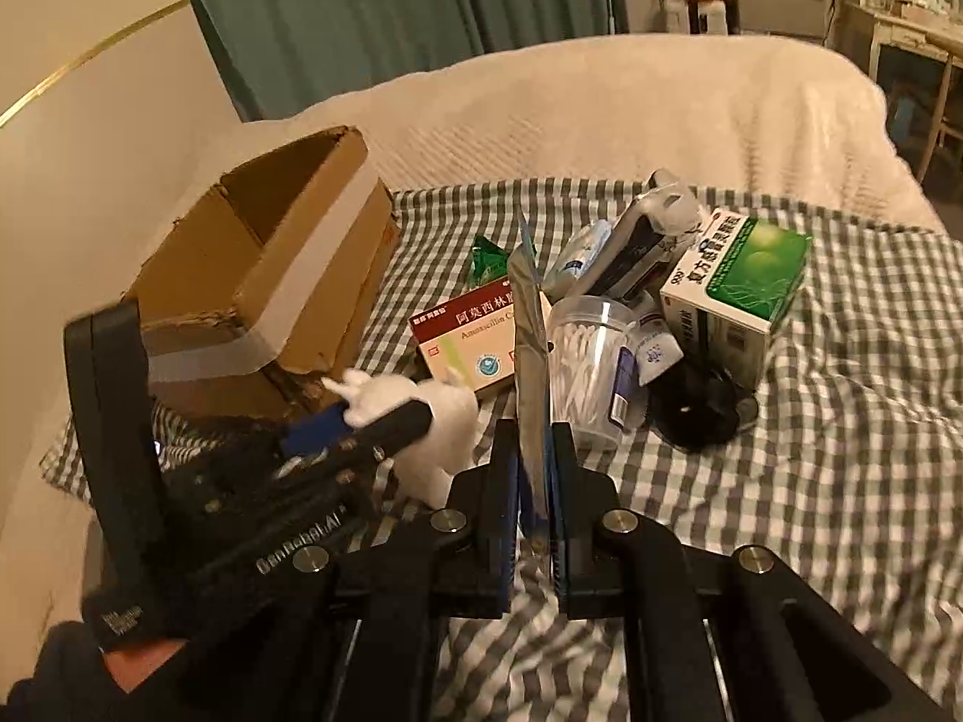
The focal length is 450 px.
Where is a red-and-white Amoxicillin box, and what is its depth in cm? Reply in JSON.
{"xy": [471, 340], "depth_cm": 31.4}
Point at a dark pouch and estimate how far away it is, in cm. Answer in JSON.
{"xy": [646, 246], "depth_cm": 26.9}
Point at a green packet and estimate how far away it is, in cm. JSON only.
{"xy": [488, 258], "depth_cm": 38.0}
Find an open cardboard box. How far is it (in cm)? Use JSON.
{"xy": [266, 267], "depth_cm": 25.5}
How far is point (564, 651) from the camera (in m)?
0.179
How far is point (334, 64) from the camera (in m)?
1.289
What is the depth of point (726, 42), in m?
0.531
